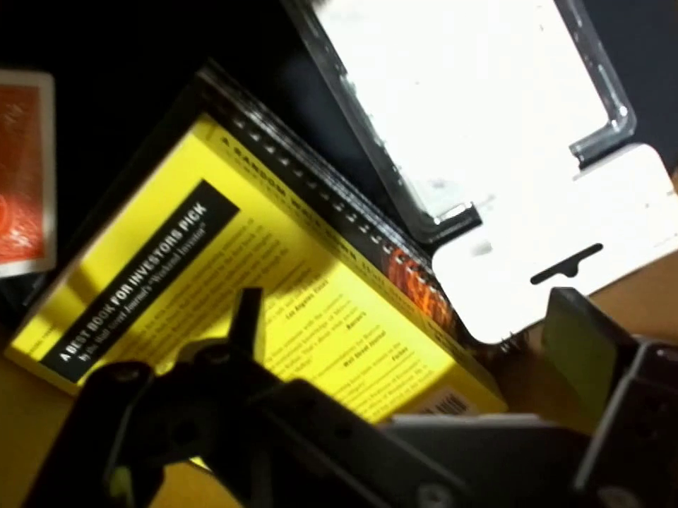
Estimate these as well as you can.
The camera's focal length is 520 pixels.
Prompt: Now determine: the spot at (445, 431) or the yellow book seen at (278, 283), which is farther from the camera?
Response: the yellow book seen at (278, 283)

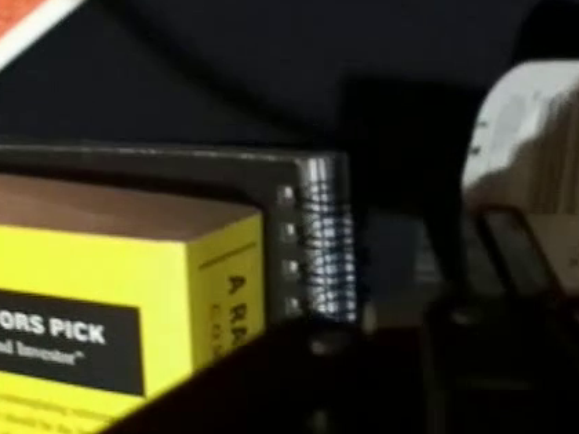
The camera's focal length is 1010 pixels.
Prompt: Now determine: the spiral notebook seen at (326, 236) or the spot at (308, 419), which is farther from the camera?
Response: the spiral notebook seen at (326, 236)

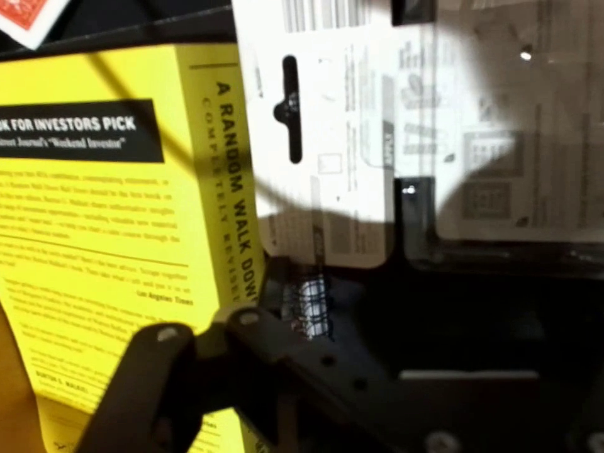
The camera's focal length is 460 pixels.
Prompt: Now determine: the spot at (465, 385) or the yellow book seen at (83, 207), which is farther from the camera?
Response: the yellow book seen at (83, 207)

